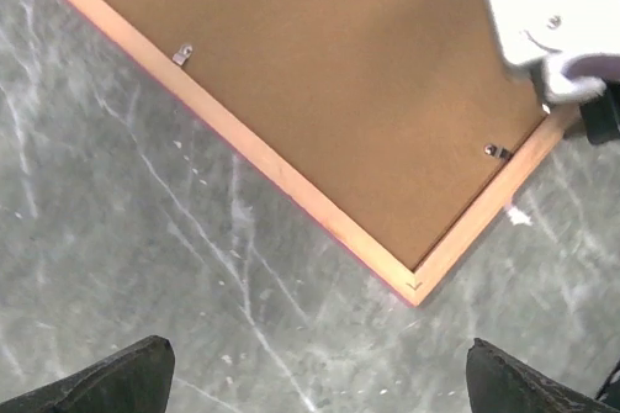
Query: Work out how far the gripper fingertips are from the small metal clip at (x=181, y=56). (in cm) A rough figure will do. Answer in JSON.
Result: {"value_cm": 28}
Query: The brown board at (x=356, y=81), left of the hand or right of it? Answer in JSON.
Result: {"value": "right"}
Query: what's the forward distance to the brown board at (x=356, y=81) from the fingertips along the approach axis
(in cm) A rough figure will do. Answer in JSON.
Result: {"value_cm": 25}
